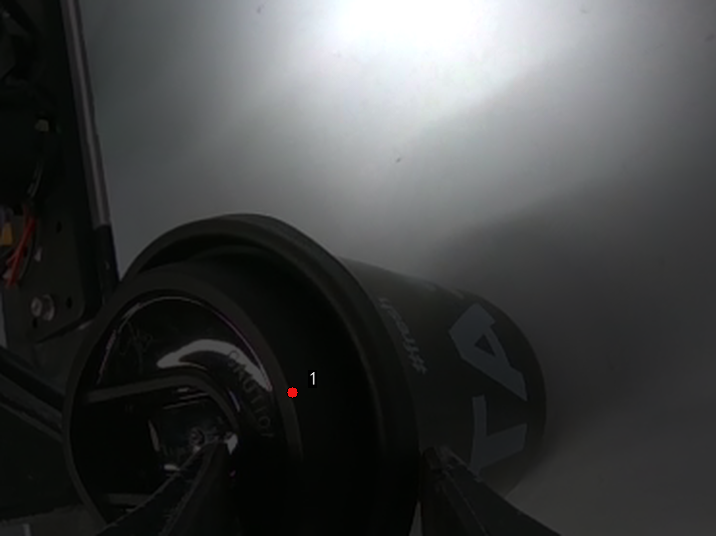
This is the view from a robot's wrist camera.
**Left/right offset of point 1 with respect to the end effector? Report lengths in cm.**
Left 0.7 cm.

